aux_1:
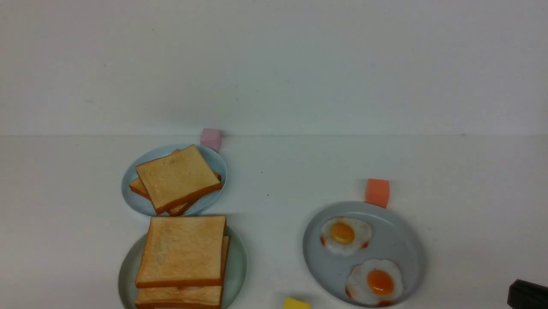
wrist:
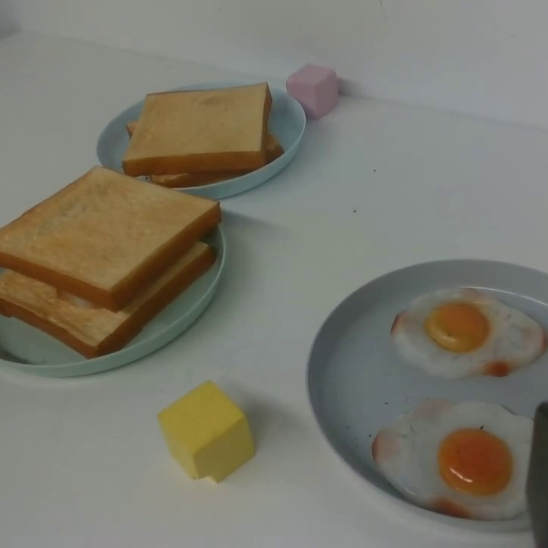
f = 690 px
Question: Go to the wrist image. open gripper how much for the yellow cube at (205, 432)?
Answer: 1.7 inches.

